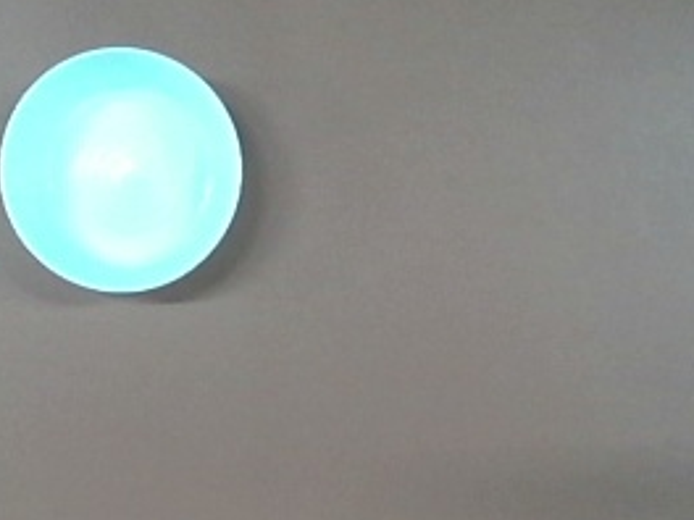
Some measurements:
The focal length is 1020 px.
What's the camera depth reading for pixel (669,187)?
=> It's roughly 569 mm from the lens.
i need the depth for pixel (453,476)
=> Looks like 555 mm.
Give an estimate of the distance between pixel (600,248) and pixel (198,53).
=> The distance is about 239 mm.
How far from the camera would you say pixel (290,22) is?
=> Looks like 554 mm.
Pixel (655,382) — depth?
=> It's roughly 566 mm from the lens.
